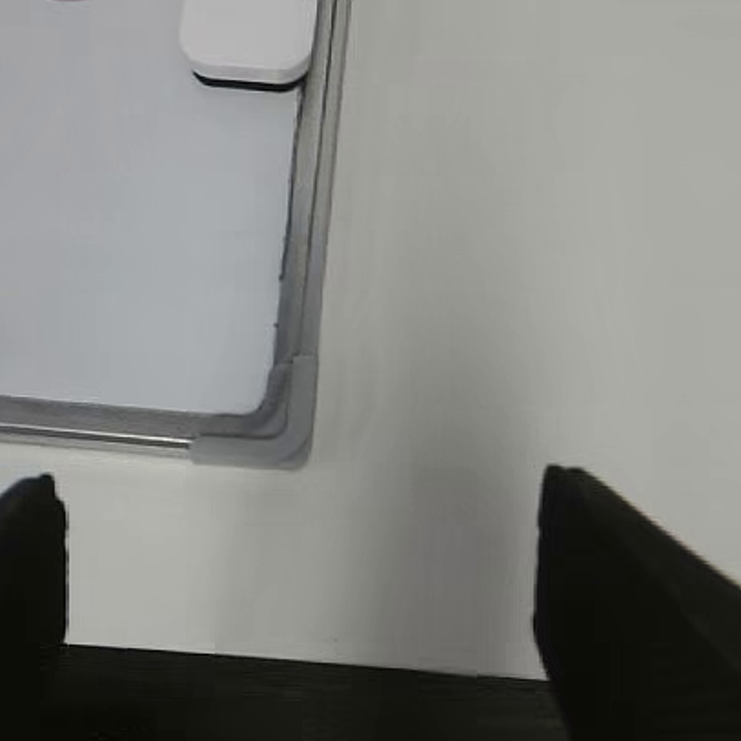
Check whether the end effector's approach axis comes within 0.76 inches of the eraser @ <252, 6>.
No.
What's the distance to the eraser @ <252, 6> from the camera position in inches?
16.5 inches.
